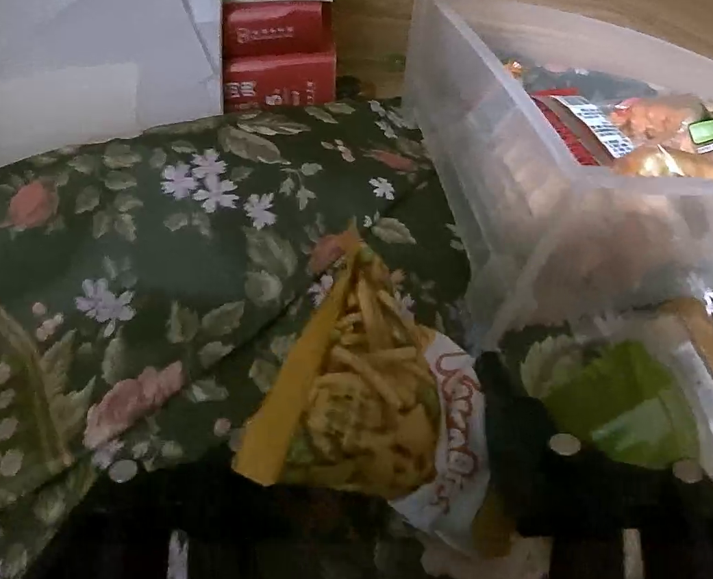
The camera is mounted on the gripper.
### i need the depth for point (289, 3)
16.0 cm.

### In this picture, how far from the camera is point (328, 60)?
18.6 cm.

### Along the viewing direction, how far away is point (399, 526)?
10.2 cm.

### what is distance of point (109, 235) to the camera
13.8 cm.

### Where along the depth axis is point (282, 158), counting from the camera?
15.5 cm.

